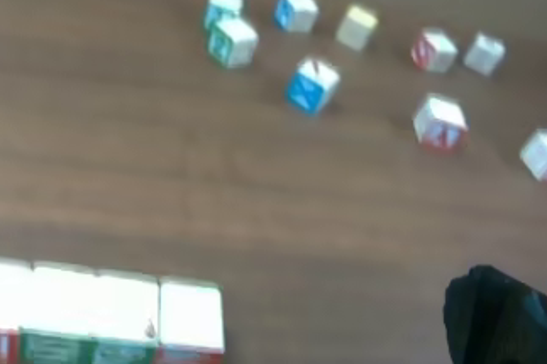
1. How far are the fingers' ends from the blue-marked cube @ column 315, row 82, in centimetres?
About 37.0 centimetres.
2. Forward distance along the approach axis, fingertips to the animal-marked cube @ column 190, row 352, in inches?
About 3.9 inches.
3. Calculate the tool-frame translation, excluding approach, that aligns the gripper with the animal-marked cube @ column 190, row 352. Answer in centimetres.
0.2 centimetres to the left, then 13.7 centimetres down.
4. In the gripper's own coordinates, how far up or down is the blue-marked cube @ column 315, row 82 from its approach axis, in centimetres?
11.1 centimetres down.
